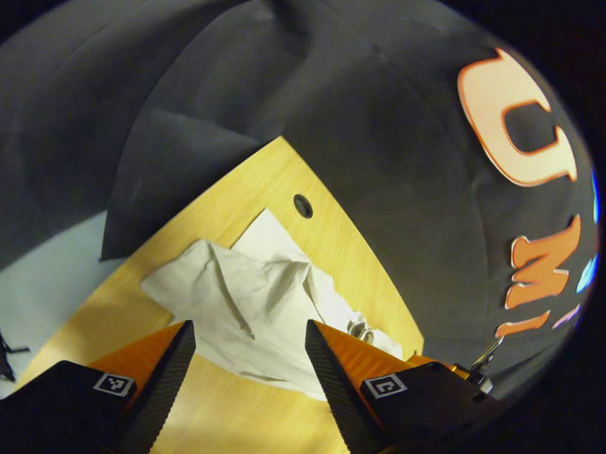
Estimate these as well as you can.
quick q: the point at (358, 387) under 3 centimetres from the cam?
No.
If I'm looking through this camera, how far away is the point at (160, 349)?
The camera sees the point at (160, 349) at a depth of 8.5 centimetres.
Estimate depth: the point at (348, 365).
From the viewpoint of this photo, the point at (348, 365) is 9.1 centimetres away.
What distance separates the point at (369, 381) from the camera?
The point at (369, 381) has a depth from the camera of 7.1 centimetres.
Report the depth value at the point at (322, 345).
Along the camera's viewing axis, the point at (322, 345) is 11.2 centimetres out.
